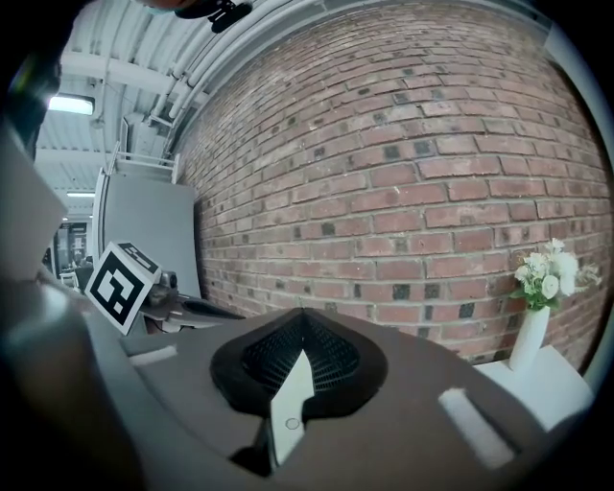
| closer to camera (pixel (225, 172) vs pixel (310, 335)) | Pixel (310, 335). |
| closer to camera (pixel (214, 331) vs pixel (355, 117)) | Pixel (214, 331). |
| closer to camera (pixel (389, 269) vs pixel (268, 240)) | Pixel (389, 269). |
| pixel (340, 249) range from camera | 384 millimeters. |
| d(pixel (225, 172), pixel (355, 117)) | 634 millimeters. |
| spatial distance pixel (340, 249) to pixel (310, 335) | 307 millimeters. |
